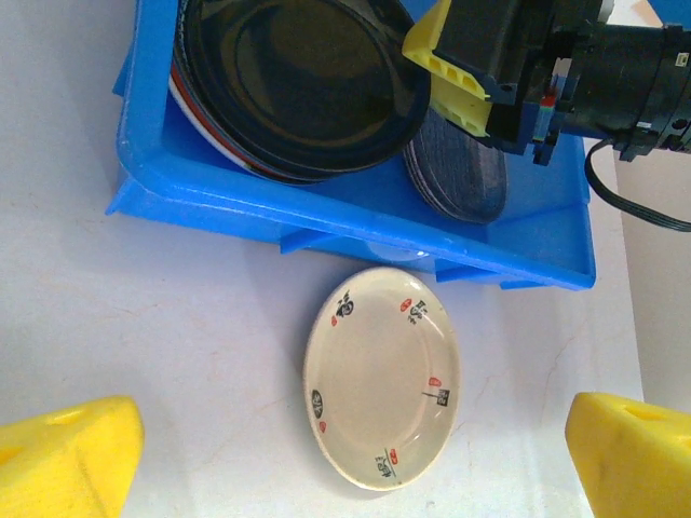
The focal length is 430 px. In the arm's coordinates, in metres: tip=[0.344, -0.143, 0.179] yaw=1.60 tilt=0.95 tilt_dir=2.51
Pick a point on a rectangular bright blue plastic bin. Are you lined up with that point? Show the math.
Rectangular bright blue plastic bin: pixel (356, 226)
Going straight down, the gripper lands at: (146, 391)
Error right in the picture ≈ 0.054 m
Error up in the picture ≈ 0.071 m
Picture right, in the arm's axes = (cos(yaw), sin(yaw)) = (cos(1.60), sin(1.60)) = (-0.029, 1.000)
Picture up, in the arm's axes = (-sin(yaw), cos(yaw)) = (-1.000, -0.029)
Move = error right * picture right + error up * picture up = 0.054 * (-0.029, 1.000) + 0.071 * (-1.000, -0.029) = (-0.073, 0.052) m
Goal = tip + move = (0.344, -0.143) + (-0.073, 0.052) = (0.271, -0.091) m
Distance to move = sqrt((-0.073)^2 + 0.052^2) = 0.090 m
Lined up (within 0.02 m)? 0.090 >= 0.02, so no
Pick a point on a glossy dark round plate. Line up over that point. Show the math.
Glossy dark round plate: pixel (292, 75)
Going straight down, the gripper lands at: (146, 391)
Error right in the picture ≈ 0.045 m
Error up in the picture ≈ 0.171 m
Picture right, in the arm's axes = (cos(yaw), sin(yaw)) = (cos(1.60), sin(1.60)) = (-0.029, 1.000)
Picture up, in the arm's axes = (-sin(yaw), cos(yaw)) = (-1.000, -0.029)
Move = error right * picture right + error up * picture up = 0.045 * (-0.029, 1.000) + 0.171 * (-1.000, -0.029) = (-0.172, 0.040) m
Goal = tip + move = (0.344, -0.143) + (-0.172, 0.040) = (0.172, -0.103) m
Distance to move = sqrt((-0.172)^2 + 0.040^2) = 0.177 m
Lined up to begin with (within 0.02 m)? 0.177 >= 0.02, so no
